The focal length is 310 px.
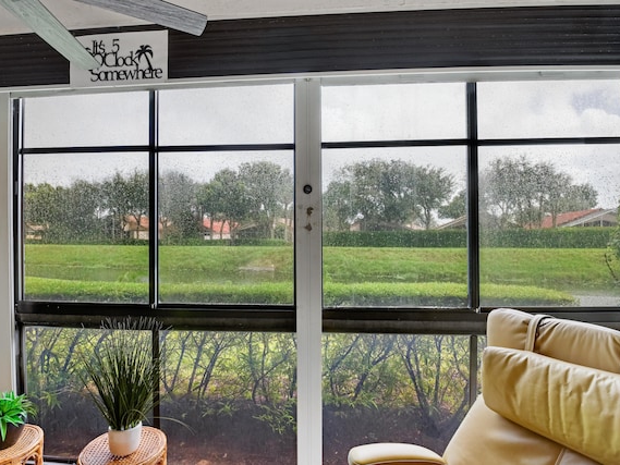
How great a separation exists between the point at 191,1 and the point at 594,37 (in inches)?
81.2

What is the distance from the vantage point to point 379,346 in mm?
1747

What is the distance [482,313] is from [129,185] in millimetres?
2131

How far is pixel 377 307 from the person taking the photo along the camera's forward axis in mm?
1740

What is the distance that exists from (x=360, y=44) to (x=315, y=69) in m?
0.26

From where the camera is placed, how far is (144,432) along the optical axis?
1.59 metres

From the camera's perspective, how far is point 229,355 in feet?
5.92

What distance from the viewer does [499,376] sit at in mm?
1223

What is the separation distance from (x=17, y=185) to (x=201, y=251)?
1.19 metres

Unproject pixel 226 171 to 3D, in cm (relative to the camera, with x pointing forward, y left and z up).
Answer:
(180, 48, 35)

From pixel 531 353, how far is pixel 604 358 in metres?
0.21

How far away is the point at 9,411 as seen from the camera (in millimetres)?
1520

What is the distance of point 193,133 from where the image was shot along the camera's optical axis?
71.6 inches

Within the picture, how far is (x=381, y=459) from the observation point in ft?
3.91

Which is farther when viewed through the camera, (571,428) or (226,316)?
(226,316)

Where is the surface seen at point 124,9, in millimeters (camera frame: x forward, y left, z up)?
(1061, 629, 758)

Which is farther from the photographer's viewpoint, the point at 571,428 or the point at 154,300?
the point at 154,300

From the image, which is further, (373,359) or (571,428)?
(373,359)

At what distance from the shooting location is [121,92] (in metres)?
1.81

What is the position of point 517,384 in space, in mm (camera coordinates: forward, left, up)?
(1184, -784, -578)

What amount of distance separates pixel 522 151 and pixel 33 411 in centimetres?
308
